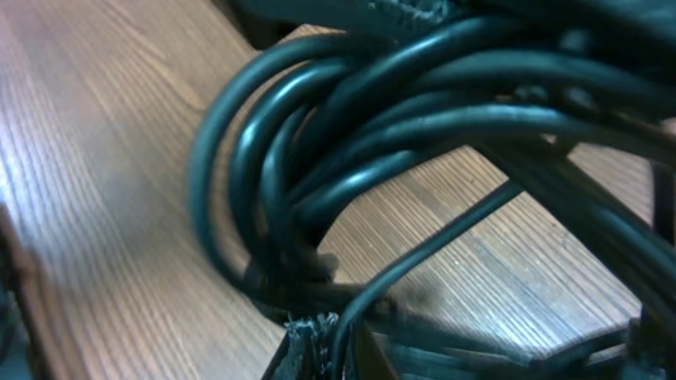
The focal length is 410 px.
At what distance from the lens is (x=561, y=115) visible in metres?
0.07

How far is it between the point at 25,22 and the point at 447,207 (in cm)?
55.4

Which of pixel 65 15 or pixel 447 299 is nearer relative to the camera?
pixel 447 299

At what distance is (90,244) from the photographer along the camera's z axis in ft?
1.11

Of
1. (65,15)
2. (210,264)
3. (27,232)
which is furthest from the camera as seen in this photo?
(65,15)

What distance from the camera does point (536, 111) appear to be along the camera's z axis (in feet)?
0.23

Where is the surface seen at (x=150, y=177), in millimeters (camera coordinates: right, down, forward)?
(-165, -11, 364)

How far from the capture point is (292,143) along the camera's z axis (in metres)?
0.09

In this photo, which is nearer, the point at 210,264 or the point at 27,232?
the point at 210,264

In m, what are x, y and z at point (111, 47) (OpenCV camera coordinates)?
(-0.254, -0.160, 0.459)

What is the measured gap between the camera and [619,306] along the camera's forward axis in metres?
0.26

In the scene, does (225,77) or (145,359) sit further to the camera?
(225,77)

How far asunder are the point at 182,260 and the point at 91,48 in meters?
0.30

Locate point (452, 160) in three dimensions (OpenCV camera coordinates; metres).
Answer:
(0.093, -0.024, 0.331)

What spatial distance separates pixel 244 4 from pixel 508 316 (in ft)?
0.86

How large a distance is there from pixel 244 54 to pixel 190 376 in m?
0.30

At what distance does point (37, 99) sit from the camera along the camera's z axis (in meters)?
0.43

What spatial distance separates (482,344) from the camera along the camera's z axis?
0.868 ft

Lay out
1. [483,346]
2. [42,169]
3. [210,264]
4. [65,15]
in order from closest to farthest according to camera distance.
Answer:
1. [483,346]
2. [210,264]
3. [42,169]
4. [65,15]

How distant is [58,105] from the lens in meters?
0.42

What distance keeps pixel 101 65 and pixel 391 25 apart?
0.48 m

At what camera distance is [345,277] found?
0.976ft

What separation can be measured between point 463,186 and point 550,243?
74 millimetres
